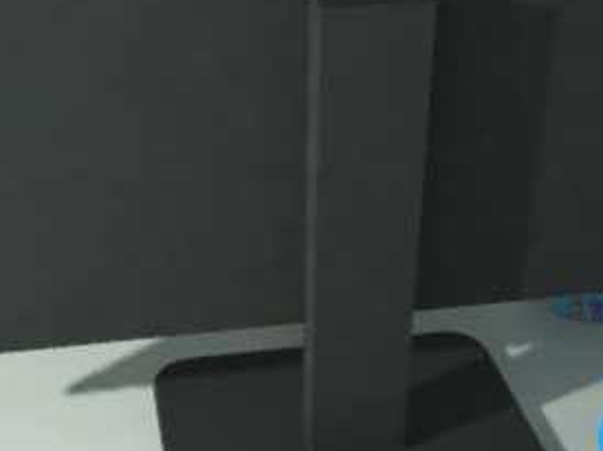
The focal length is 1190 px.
Quick check: how far is the surface at x=280, y=350 from the surface at x=593, y=412?
20.2 cm
Which is the more distant of the surface at x=593, y=412 and the monitor near x=249, y=51?
The surface at x=593, y=412
Is the surface at x=557, y=320 located more distant from the camera compared to the surface at x=113, y=278? Yes or no?
Yes
Where along the depth axis is the surface at x=342, y=216, counting from the camera?
60.6 cm
What's the straight distance from the surface at x=410, y=311 over to the surface at x=568, y=214?
10.7 cm
What's the camera's distance to the surface at x=568, y=214?
66.5 cm
Out of the surface at x=410, y=311 and the surface at x=280, y=350, which one is the farther away?
The surface at x=280, y=350
What's the spatial distance between the monitor near x=249, y=51 and the surface at x=342, y=216?
9.5 cm
